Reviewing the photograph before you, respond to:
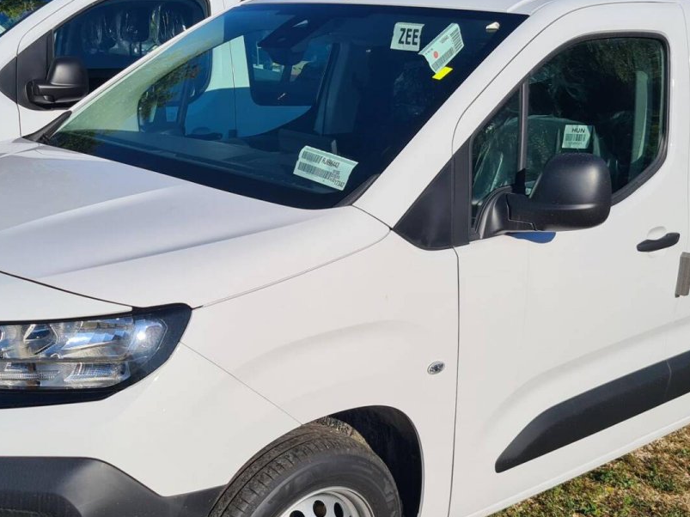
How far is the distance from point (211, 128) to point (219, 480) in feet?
4.50

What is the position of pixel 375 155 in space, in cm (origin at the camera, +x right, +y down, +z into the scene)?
(8, -29, 278)

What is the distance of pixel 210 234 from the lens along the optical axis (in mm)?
2453

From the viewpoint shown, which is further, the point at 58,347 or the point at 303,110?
the point at 303,110

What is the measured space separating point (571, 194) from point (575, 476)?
1.13 m

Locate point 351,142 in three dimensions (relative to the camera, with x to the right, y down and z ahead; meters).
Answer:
(0.02, -0.34, 2.89)

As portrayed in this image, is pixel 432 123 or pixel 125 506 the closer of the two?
pixel 125 506

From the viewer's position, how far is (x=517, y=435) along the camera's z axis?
120 inches

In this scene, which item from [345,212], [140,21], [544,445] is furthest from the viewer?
[140,21]

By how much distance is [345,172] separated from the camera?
2.76 metres

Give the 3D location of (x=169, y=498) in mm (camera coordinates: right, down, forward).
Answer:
(-399, 547, 2195)

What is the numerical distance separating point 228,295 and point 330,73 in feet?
3.95

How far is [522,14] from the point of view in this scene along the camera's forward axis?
3115mm

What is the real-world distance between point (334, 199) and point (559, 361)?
983 millimetres

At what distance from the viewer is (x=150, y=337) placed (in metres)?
2.18

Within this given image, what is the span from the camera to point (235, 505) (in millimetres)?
2336

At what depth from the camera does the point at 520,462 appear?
121 inches

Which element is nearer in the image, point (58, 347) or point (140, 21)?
point (58, 347)

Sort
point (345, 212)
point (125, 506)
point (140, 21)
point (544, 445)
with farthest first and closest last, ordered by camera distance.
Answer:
1. point (140, 21)
2. point (544, 445)
3. point (345, 212)
4. point (125, 506)

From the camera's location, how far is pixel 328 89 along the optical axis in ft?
10.5

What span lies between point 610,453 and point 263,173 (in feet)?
5.36

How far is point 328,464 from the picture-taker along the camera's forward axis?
248cm

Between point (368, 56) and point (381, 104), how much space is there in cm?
30
